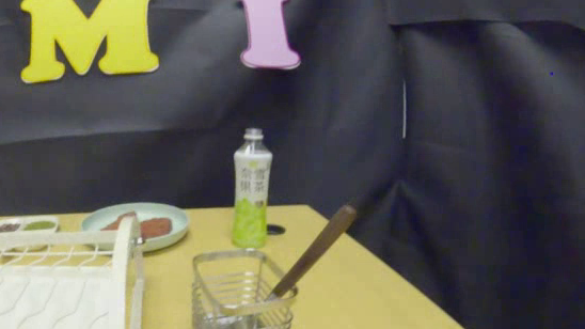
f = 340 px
Q1. distance from pixel (154, 125) to pixel (171, 297)? Use inches.
A1. ~20.8 in.

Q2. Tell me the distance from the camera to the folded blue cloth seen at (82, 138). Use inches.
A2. No folded blue cloth in this image.

Q3. Find any basket and give the pixel.
A3. (237, 323)

